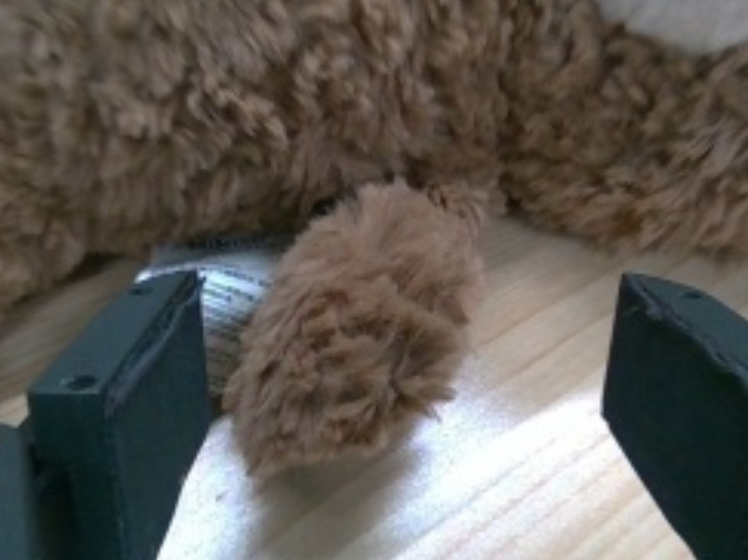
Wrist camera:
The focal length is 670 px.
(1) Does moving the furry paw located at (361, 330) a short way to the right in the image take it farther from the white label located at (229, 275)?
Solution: yes
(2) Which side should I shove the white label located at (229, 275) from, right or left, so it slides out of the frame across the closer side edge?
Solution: right
